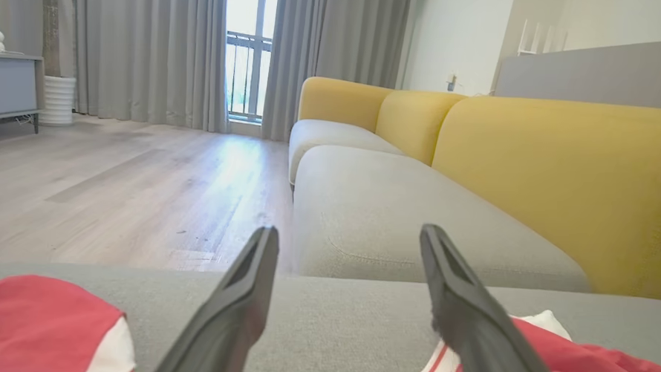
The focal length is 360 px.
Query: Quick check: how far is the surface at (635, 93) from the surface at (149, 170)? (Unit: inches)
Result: 85.8
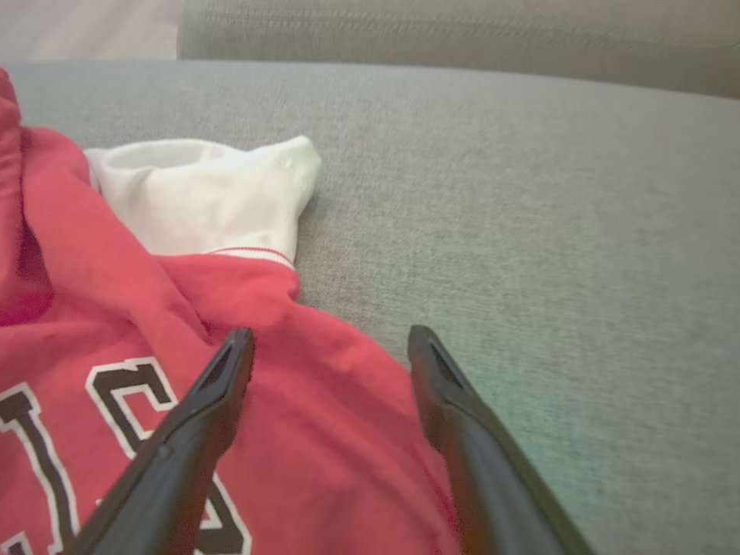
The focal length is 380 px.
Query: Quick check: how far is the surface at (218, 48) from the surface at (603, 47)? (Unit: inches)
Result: 13.8
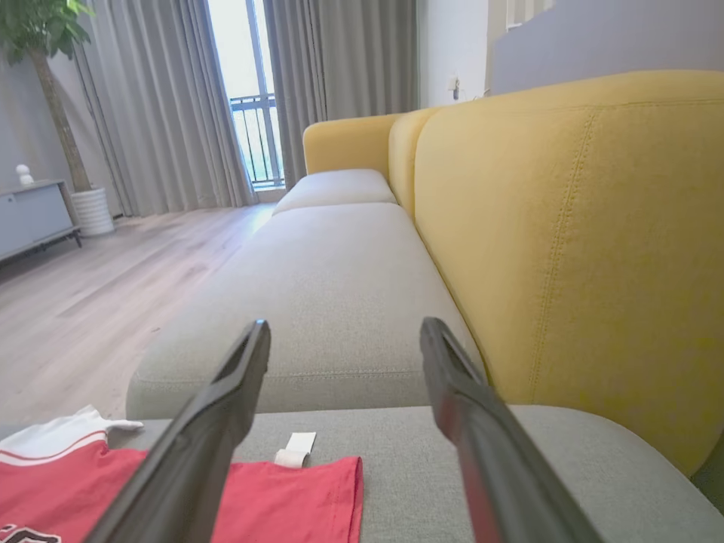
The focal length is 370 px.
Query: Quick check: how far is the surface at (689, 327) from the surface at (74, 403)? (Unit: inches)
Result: 54.3
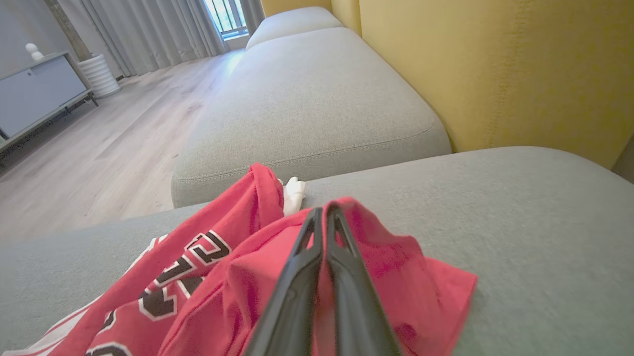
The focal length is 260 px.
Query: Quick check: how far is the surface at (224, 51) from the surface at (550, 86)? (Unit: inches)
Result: 138.6
